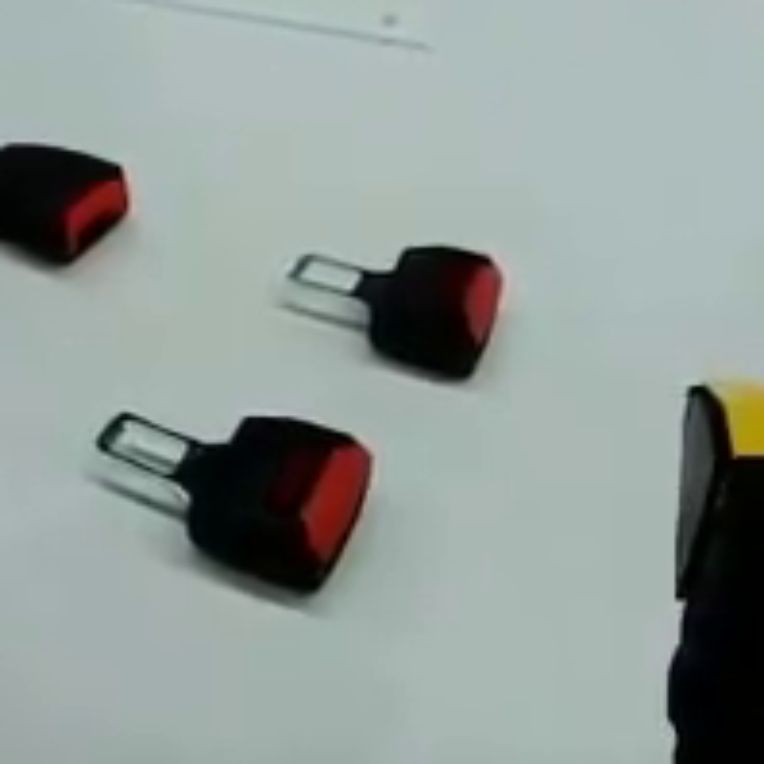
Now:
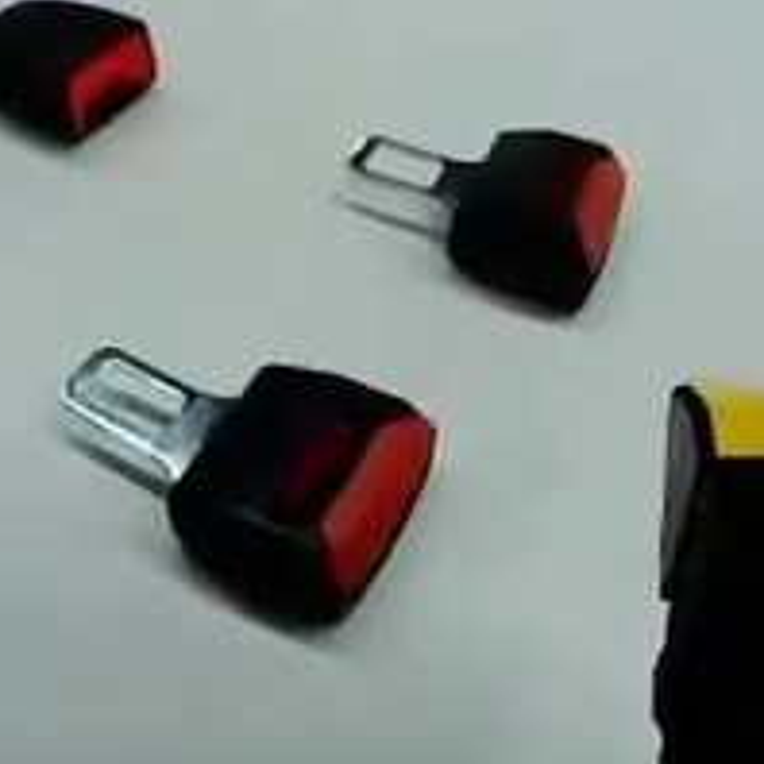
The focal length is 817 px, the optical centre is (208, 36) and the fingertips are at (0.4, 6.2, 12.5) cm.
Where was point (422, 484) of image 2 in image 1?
[365, 495]
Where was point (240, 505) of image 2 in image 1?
[241, 506]
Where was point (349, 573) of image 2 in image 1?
[323, 550]
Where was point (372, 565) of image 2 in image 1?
[336, 549]
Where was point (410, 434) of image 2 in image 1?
[356, 458]
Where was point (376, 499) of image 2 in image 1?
[336, 501]
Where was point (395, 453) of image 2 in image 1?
[346, 470]
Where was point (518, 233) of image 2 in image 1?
[422, 322]
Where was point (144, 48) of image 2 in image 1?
[121, 186]
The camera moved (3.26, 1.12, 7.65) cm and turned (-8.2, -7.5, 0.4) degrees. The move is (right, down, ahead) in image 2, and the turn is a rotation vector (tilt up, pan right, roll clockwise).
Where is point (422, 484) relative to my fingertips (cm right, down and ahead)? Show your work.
In image 1: (365, 495)
Lens distortion: too large to triangulate
Depth by eye ≈ 15.9 cm
Right of the camera ≈ 4.8 cm
Down from the camera ≈ 10.1 cm
Offset = (right, down, depth) - fingertips = (4.8, 10.1, 15.9) - (0.4, 6.2, 12.5) = (4.4, 3.9, 3.4) cm
Would closing now pinch that exact spot? no
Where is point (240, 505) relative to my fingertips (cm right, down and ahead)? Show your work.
In image 1: (241, 506)
Lens distortion: too large to triangulate
Depth by eye ≈ 14.7 cm
Right of the camera ≈ 0.6 cm
Down from the camera ≈ 9.6 cm
Offset = (right, down, depth) - fingertips = (0.6, 9.6, 14.7) - (0.4, 6.2, 12.5) = (0.2, 3.4, 2.2) cm
Would closing now pinch that exact spot? no
